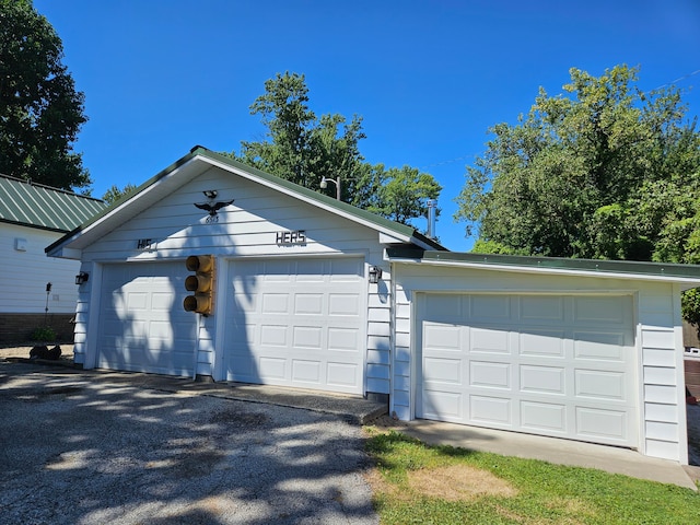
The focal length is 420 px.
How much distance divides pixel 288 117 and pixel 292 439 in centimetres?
2593

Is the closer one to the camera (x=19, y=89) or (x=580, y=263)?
(x=580, y=263)

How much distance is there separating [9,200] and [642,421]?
1855 centimetres

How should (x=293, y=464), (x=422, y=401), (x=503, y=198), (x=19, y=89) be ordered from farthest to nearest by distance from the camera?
1. (x=19, y=89)
2. (x=503, y=198)
3. (x=422, y=401)
4. (x=293, y=464)

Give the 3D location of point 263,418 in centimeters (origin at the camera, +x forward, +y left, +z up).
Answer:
(548, 115, -206)

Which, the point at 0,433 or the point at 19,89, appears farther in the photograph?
the point at 19,89

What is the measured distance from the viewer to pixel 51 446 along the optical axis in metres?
4.39

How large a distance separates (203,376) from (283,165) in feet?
70.7

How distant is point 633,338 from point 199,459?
5.22 metres

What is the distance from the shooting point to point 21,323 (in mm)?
14141

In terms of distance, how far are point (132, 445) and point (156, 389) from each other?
256 centimetres

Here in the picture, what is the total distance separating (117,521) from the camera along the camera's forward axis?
304cm

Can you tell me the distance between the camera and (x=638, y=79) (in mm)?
16172

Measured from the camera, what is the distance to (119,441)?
4.60 m

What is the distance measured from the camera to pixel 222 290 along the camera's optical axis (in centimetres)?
777

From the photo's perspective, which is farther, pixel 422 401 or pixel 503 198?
pixel 503 198

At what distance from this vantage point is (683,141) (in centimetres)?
1748

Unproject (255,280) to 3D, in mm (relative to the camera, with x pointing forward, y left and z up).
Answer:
(7633, 1738, -332)

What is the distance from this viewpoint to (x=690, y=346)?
12.2m

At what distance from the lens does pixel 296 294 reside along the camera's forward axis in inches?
287

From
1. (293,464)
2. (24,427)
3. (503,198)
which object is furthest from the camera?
(503,198)

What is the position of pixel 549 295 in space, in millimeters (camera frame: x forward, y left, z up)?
(5621, -2700, -451)

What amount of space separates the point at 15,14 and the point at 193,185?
26.6 metres
